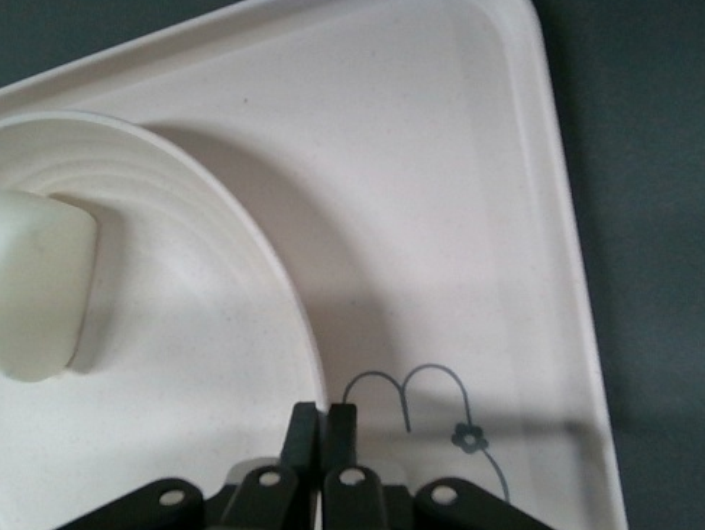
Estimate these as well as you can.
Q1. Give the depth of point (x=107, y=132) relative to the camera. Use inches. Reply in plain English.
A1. Around 7.3 inches.

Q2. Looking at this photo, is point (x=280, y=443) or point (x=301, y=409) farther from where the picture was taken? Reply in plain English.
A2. Point (x=280, y=443), by depth.

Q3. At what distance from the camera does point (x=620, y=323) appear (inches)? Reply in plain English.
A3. It's roughly 6.2 inches from the lens.

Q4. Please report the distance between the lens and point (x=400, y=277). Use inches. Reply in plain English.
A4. Looks like 6.9 inches.

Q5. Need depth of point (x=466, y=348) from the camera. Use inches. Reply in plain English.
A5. It's about 6.6 inches away.

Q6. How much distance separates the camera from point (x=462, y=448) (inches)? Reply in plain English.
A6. Maybe 6.8 inches.

